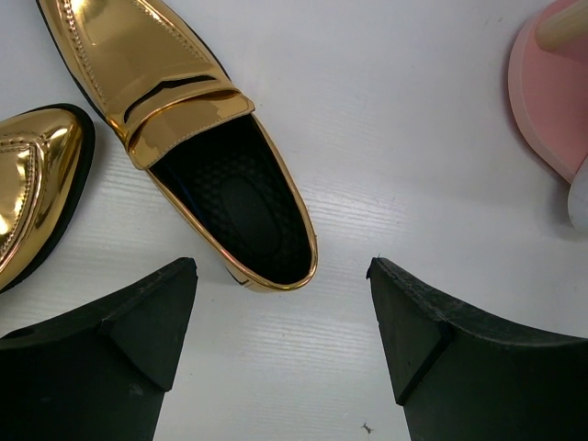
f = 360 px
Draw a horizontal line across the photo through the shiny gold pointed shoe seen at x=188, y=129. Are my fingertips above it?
No.
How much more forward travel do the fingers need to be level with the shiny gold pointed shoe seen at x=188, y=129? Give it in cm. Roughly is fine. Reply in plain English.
In the gripper's forward direction, the gap from the tips to the shiny gold pointed shoe seen at x=188, y=129 measures 9cm.
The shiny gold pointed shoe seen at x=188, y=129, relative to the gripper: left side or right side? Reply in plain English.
Measured against the claw, the shiny gold pointed shoe seen at x=188, y=129 lies left.
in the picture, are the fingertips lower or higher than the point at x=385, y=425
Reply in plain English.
The fingertips are higher in the picture.
